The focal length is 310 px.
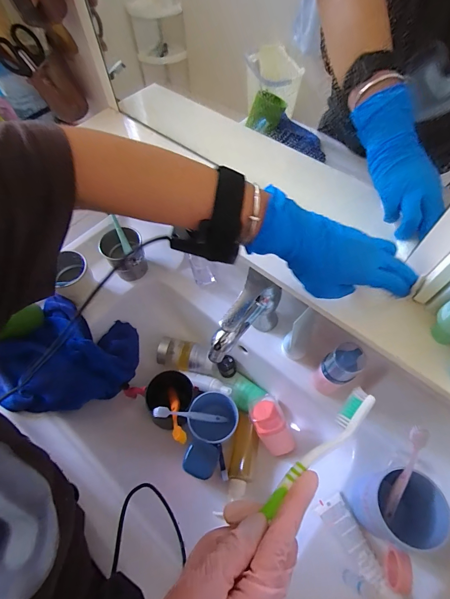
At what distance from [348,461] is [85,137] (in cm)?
52.4

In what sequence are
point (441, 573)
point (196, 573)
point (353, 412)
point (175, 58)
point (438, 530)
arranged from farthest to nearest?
point (175, 58)
point (441, 573)
point (438, 530)
point (353, 412)
point (196, 573)

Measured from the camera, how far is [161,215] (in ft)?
0.85

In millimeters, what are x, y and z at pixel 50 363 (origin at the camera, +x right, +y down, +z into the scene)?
(-272, 99, 488)

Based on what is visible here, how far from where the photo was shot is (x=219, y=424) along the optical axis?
581 mm

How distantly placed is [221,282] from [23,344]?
349mm

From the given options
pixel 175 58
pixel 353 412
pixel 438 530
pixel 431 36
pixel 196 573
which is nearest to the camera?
pixel 196 573

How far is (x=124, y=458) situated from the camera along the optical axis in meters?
0.52

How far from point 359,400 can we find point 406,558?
0.861ft

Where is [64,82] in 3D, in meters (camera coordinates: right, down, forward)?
(-0.259, -0.349, 0.503)

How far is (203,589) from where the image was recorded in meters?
0.18

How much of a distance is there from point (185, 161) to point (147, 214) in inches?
2.03

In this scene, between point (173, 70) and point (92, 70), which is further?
point (173, 70)

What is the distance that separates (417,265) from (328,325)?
0.647 feet

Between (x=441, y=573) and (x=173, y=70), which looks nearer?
(x=441, y=573)

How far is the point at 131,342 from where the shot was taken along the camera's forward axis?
1.974 ft

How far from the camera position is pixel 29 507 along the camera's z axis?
0.904 ft

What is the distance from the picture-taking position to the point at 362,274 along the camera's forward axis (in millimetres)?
292

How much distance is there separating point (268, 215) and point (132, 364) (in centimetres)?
44.2

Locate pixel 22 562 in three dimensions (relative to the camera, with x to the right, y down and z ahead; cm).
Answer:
(-15.1, 19.6, 23.3)

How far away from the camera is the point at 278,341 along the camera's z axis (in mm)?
549

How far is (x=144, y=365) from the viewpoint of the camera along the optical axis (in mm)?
626

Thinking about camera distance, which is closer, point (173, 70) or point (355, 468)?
point (355, 468)
